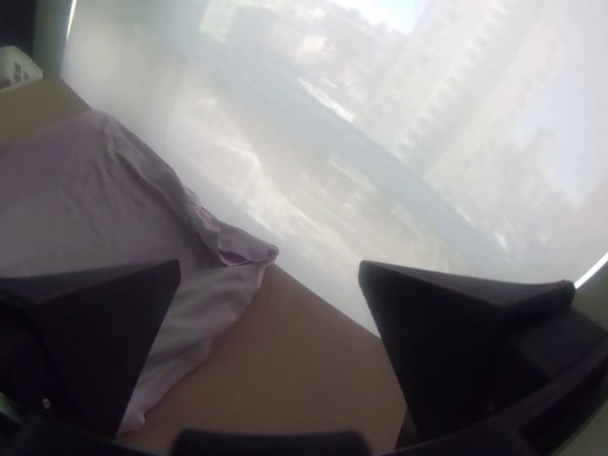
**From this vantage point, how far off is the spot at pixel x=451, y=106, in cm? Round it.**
Roughly 46 cm

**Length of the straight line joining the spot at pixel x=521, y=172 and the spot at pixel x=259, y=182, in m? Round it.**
Roughly 0.61 m

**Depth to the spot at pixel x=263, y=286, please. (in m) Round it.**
Roughly 0.51 m

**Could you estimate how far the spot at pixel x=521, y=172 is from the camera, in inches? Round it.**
Roughly 18 in

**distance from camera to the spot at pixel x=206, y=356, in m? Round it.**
Roughly 0.38 m

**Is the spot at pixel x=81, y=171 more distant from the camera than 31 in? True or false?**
False

